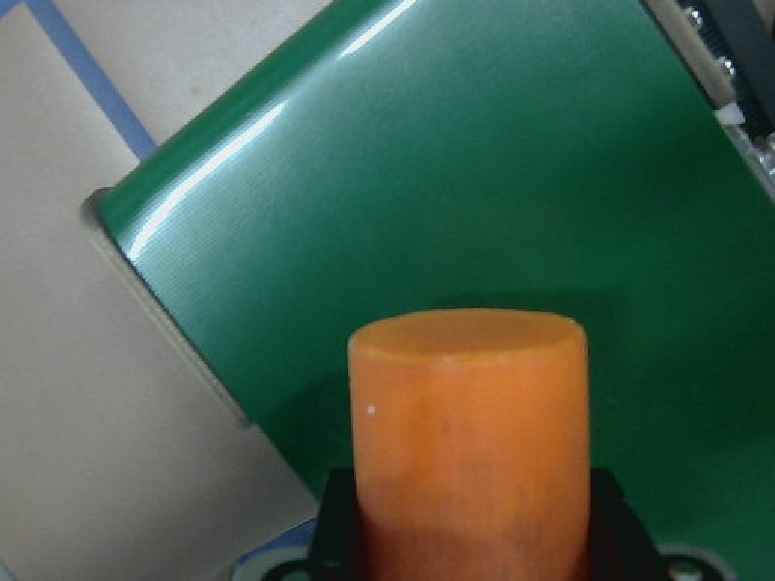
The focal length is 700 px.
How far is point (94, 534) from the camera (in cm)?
31.5
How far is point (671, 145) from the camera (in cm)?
17.0
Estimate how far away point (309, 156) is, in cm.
18.2
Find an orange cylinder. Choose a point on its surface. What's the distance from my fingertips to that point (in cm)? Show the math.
Where the fingertips would meet: at (466, 508), depth ≈ 16.0 cm
Orange cylinder: at (471, 414), depth ≈ 12.2 cm
Ahead = object depth - fingertip depth = 12.2 - 16.0 = -3.8 cm
Right of the fingertips ≈ -0.2 cm
Down from the fingertips ≈ -3.0 cm
Total distance = √(ahead² + right² + down²) = √((-3.8)² + (-0.2)² + (-3.0)²) = 4.8 cm
